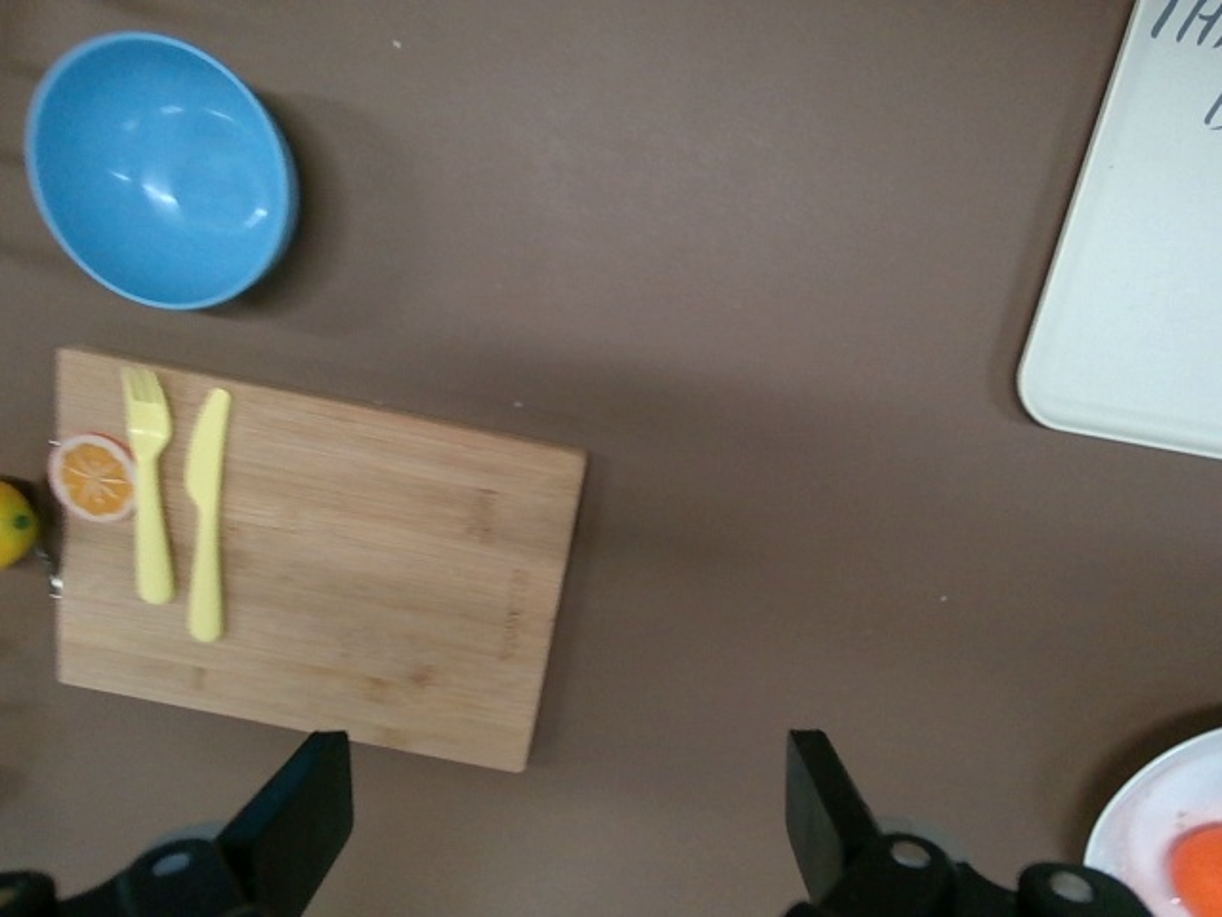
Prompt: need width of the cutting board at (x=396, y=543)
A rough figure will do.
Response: 12 inches

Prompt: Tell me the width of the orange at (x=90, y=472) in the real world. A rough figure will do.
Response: 2 inches

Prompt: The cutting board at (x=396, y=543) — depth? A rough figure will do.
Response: 19 inches

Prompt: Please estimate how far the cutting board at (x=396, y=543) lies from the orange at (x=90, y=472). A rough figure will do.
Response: 8 inches

